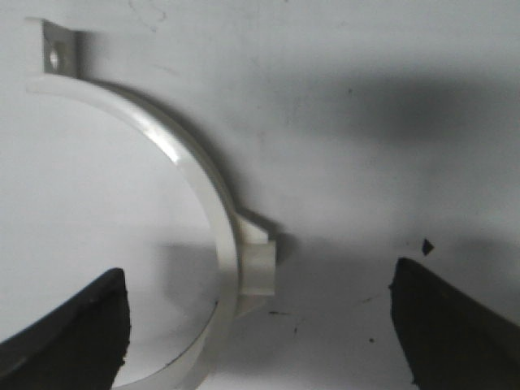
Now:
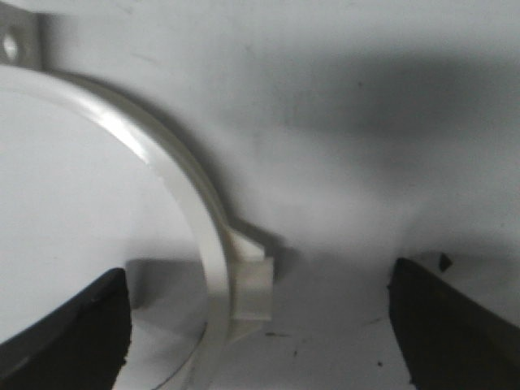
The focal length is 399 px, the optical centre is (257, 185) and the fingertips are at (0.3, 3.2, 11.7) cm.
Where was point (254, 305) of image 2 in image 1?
[259, 281]
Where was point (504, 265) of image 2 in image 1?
[483, 249]
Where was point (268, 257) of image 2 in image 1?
[271, 241]
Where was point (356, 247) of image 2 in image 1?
[350, 234]
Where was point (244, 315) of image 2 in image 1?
[250, 291]
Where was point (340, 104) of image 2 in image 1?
[334, 109]
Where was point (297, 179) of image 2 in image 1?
[297, 173]
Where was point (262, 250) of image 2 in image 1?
[265, 234]
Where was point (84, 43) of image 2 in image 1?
[114, 56]
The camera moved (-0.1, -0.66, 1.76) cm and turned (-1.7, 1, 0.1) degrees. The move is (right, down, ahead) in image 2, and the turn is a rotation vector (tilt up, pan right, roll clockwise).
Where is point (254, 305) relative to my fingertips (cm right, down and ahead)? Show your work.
Same point in image 1: (259, 281)
Lens distortion: small
With the camera's turn undone = (259, 281) rotated by (1.7, -1, -0.1) degrees = (252, 269)
Disparity in y = 269 − 305 = -36 px
Pixels from centre = 269 − 185 = 84 px
Depth = (focal length × move down − pixels from centre × move ahead) / disparity = (399 × (-0.66) − 84 × 1.76) / (-36) = (-263.34 − 147.84) / (-36) = -411.18 / (-36) = 11.4 cm
Right of the camera = (x − centre x) × depth / focal length = (254 − 257) × 11.4 / 399 = -0.1 cm
Down from the camera = (y − centre y) × depth / focal length = (305 − 185) × 11.4 / 399 = 3.4 cm
Offset = (right, down, depth) − fingertips = (-0.1, 3.4, 11.4) − (0.3, 3.2, 11.7) = (-0.4, 0.2, -0.3) cm
Is that point where the fingertips would close? yes
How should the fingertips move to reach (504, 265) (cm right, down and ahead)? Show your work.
Same point in image 1: (483, 249)
Lens distortion: small
With the camera's turn undone = (483, 249) rotated by (1.7, -1, -0.1) degrees = (473, 236)
Disparity in x = 473 − 504 = -31 px
Pixels from centre = 473 − 257 = 216 px
Depth = (focal length × move right − pixels from centre × move ahead) / disparity = (399 × (-0.1) − 216 × 1.76) / (-31) = (-39.9 − 380.16) / (-31) = -420.06 / (-31) = 13.6 cm
Right of the camera = (x − centre x) × depth / focal length = (504 − 257) × 13.6 / 399 = 8.4 cm
Down from the camera = (y − centre y) × depth / focal length = (265 − 185) × 13.6 / 399 = 2.7 cm
Offset = (right, down, depth) − fingertips = (8.4, 2.7, 13.6) − (0.3, 3.2, 11.7) = (8.1, -0.5, 1.9) cm
Is that point where the fingertips would close? no
